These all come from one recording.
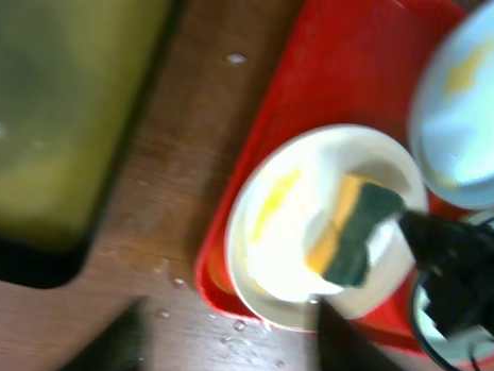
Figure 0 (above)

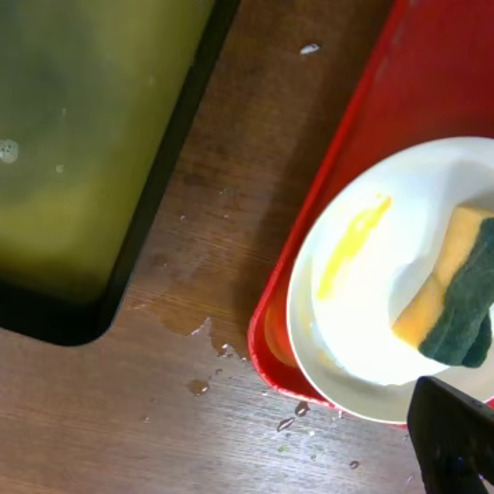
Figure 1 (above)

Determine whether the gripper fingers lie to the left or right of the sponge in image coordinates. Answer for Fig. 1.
left
